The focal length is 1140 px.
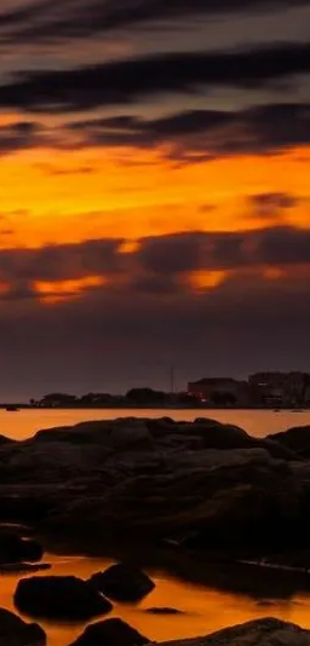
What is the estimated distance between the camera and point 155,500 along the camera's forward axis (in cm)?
3233

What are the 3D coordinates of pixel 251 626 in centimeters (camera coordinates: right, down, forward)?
(71, 222, 826)

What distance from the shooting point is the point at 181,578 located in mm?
25325

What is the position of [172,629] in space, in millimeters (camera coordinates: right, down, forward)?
(302, 5259, 19302)

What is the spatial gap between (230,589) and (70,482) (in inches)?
535

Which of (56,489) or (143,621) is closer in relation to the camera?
(143,621)

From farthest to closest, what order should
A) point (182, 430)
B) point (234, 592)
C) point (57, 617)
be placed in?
point (182, 430), point (234, 592), point (57, 617)

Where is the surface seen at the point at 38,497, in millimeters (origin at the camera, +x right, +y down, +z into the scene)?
(-3698, 5548, 35779)

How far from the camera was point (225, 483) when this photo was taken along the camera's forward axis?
102 ft

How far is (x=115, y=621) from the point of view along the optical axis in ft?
49.6

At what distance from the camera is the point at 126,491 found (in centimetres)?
3310

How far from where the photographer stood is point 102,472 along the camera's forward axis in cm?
3728

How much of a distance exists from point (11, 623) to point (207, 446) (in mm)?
27879

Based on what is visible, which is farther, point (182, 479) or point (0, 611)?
point (182, 479)

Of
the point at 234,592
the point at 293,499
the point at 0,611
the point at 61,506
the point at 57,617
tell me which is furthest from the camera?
the point at 61,506

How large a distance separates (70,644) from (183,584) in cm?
862

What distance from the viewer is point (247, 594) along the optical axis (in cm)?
2343

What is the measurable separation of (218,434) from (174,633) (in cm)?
2634

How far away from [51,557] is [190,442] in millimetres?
15335

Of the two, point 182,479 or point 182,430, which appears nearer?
point 182,479

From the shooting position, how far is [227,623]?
20176 millimetres

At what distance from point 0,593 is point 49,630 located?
13.1 ft

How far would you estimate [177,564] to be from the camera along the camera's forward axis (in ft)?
90.4
